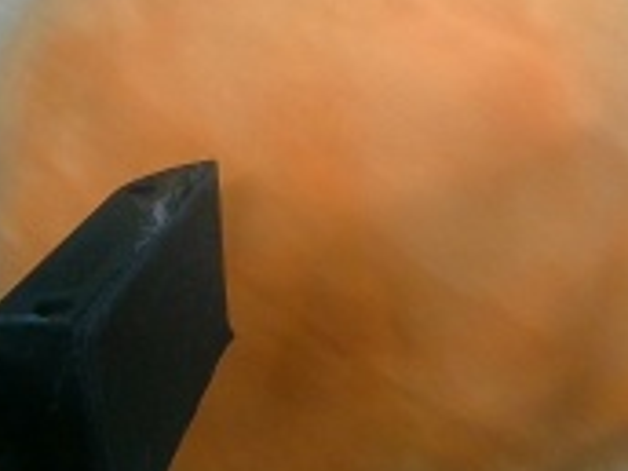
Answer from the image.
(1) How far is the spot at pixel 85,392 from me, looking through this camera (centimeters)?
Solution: around 7.0 cm
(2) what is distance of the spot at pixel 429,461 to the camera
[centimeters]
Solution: around 15.0 cm
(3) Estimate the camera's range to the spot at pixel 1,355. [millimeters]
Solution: around 71 mm
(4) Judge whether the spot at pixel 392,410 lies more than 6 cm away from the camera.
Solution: yes
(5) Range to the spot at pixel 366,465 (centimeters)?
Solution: around 15.1 cm
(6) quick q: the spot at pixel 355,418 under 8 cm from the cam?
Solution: no
